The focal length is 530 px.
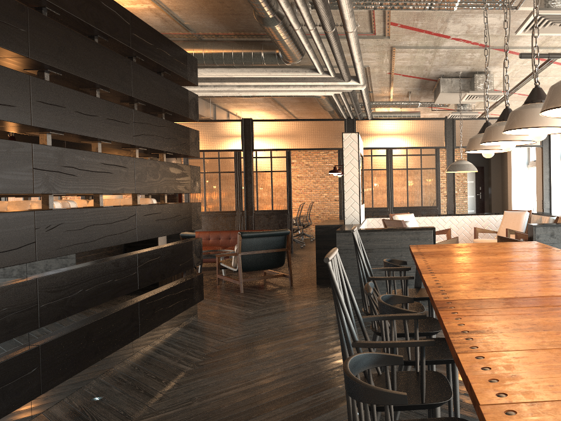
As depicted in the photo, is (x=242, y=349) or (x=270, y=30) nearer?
(x=242, y=349)

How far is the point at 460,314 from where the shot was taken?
1.90 metres

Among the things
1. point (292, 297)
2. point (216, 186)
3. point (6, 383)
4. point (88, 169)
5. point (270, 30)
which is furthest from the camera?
point (216, 186)

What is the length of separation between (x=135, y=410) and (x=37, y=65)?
2.15 meters

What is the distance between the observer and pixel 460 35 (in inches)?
231

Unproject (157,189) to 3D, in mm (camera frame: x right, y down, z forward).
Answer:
(-1024, -185, 5122)

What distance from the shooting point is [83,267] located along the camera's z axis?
400 centimetres

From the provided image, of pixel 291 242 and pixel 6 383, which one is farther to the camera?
pixel 291 242

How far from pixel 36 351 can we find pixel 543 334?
2.95m

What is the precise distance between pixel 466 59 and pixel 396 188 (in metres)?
4.64

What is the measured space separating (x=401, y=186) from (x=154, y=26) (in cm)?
648

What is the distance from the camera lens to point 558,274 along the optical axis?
2.59m

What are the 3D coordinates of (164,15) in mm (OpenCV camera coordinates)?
(-1116, -1974, 5857)

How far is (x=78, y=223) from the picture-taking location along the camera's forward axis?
395cm

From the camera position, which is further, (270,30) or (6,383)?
(270,30)

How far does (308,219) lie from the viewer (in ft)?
50.6

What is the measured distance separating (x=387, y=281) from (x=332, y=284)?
2.13 metres

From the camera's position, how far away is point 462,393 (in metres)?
3.11

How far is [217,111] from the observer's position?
37.2ft

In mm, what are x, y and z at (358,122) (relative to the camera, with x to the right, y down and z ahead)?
(1485, -1730, 10354)

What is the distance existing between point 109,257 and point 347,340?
2.86 meters

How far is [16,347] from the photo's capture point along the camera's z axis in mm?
3460

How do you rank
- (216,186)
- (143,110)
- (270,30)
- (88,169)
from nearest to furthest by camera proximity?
(88,169), (270,30), (143,110), (216,186)
